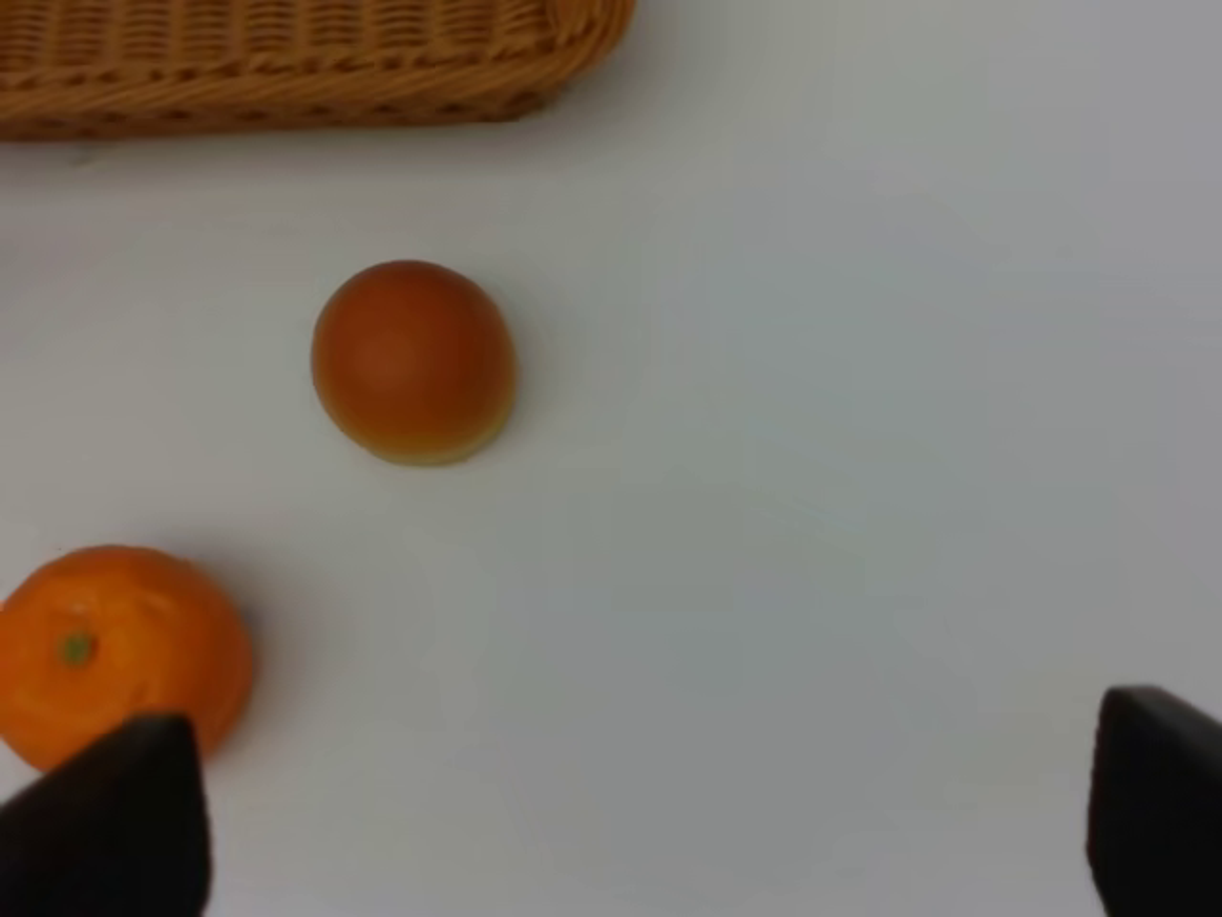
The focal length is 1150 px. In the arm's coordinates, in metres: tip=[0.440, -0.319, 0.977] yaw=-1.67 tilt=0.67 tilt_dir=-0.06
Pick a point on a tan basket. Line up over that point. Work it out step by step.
Tan basket: at (90, 67)
Where the gripper would land: (650, 786)
Error right in the picture: about -0.172 m
Error up in the picture: about 0.221 m
Picture right, in the arm's axes = (cos(yaw), sin(yaw)) = (cos(-1.67), sin(-1.67)) = (-0.099, -0.995)
Picture up, in the arm's axes = (-sin(yaw), cos(yaw)) = (0.995, -0.099)
Move = error right * picture right + error up * picture up = -0.172 * (-0.099, -0.995) + 0.221 * (0.995, -0.099) = (0.237, 0.149) m
Target = tip + move = (0.440, -0.319) + (0.237, 0.149) = (0.677, -0.170) m
Distance to move = sqrt(0.237^2 + 0.149^2) = 0.280 m
Already lined up (within 0.02 m)? 0.280 >= 0.02, so no
